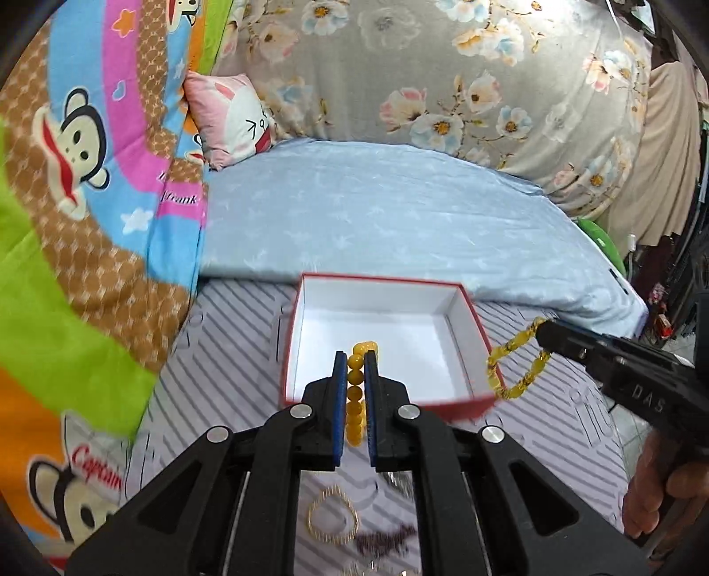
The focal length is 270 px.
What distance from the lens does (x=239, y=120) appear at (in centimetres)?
69.6

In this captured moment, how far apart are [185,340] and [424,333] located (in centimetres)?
33.9

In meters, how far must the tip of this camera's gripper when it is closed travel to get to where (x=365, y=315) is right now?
0.266

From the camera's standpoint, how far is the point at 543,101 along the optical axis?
2.383 feet

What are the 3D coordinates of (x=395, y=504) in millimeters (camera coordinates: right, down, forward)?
(41, 214, 204)

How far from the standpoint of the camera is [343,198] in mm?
614

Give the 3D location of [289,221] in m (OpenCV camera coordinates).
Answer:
(-0.125, -0.128, 0.505)

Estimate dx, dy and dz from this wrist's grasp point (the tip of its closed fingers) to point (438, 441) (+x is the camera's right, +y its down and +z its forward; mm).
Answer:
(22, 4, -71)

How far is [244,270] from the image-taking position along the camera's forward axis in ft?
1.307

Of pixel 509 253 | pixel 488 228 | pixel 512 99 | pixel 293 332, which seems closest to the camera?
pixel 293 332

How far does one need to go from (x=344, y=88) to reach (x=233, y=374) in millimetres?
1013

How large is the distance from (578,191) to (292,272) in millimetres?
1306

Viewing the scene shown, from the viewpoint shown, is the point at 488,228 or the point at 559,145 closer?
the point at 488,228

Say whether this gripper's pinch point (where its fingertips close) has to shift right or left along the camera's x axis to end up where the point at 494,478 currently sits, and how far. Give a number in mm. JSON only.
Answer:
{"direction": "right", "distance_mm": 32}

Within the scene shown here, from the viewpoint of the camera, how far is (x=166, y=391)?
25.5cm

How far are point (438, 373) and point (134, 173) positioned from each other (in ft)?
2.062

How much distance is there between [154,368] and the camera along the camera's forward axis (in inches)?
12.15

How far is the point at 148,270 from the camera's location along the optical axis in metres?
0.343

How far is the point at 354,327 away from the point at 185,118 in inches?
30.77

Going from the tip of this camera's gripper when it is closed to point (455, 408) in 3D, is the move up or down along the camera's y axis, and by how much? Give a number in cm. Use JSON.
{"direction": "down", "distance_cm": 8.8}

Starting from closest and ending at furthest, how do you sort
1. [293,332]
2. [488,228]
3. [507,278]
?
[293,332] → [507,278] → [488,228]

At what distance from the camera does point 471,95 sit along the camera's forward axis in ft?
2.616

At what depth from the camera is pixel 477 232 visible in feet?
1.924

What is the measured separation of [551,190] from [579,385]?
3.474 ft

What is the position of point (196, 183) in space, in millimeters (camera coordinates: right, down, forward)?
(-346, -228, 494)

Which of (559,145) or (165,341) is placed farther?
(559,145)

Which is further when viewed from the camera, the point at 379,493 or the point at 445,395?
the point at 445,395
